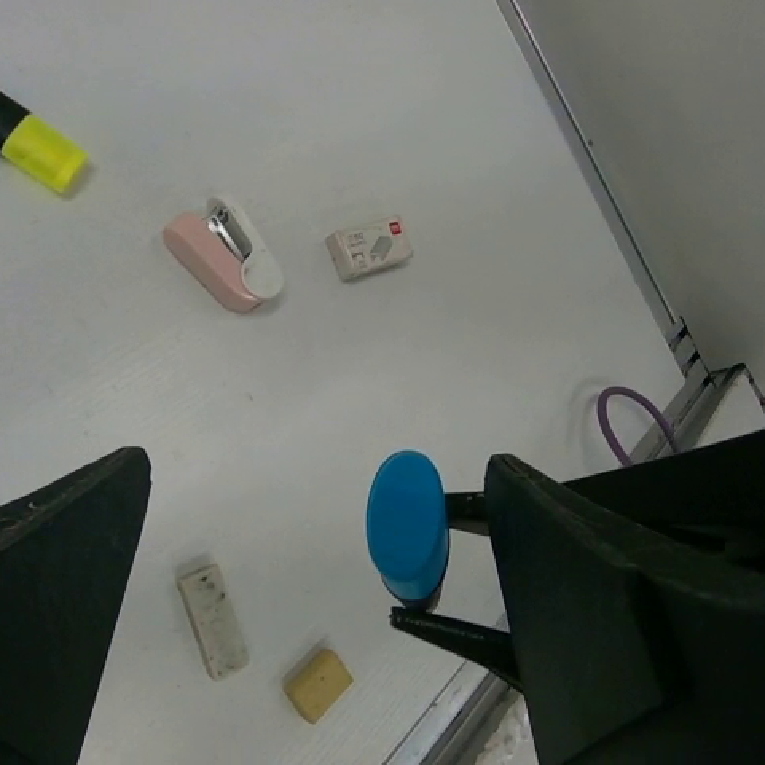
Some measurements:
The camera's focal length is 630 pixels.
Query: Which way should the camera pan to push the pink-white correction tape further from the centre of the view, left or right?
A. left
B. right
Result: B
Query: From the viewpoint of someone looking back toward the camera, is the white eraser at (368, 247) right of the pink-white correction tape?
A. yes
B. no
Result: B
Query: In a y-up frame laid over the photo, is the y component of the offset vector from the beige eraser at (319, 684) toward the pink-white correction tape positive or negative?
A. negative
B. positive
Result: B
Query: Viewed upside down, would the white eraser at (368, 247) look lower in the photo than the beige eraser at (319, 684)?
A. no
B. yes
Result: B
